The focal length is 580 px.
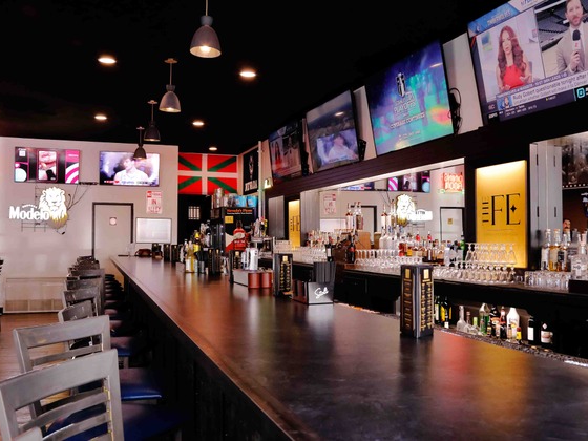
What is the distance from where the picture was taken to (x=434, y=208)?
11.8 meters

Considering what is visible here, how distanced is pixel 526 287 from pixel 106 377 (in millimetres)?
2960

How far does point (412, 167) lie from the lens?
6150mm

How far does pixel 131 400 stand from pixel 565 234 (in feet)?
10.2

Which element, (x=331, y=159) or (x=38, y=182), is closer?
(x=331, y=159)

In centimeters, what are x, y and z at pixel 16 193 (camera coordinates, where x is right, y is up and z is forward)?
(-532, 51, 1153)

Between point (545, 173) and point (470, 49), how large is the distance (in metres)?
1.24

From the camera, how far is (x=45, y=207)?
11.6 m

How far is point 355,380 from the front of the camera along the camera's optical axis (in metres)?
1.36

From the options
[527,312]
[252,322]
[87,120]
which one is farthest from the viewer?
[87,120]

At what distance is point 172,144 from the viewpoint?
12089 millimetres

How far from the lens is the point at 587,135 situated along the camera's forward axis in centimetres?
426

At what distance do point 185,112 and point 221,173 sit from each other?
14.1ft

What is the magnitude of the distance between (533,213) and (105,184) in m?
9.36

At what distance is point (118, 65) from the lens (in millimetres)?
6706

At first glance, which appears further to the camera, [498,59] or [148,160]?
[148,160]

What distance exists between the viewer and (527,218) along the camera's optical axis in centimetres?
466

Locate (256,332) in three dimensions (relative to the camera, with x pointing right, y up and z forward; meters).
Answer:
(-0.13, -0.40, 2.08)

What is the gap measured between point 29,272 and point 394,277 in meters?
8.87

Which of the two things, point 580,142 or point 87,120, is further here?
point 87,120

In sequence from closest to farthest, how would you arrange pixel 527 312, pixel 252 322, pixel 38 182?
pixel 252 322, pixel 527 312, pixel 38 182

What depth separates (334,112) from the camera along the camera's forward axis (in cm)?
774

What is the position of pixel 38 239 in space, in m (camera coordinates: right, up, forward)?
(-4.94, -0.38, 11.61)
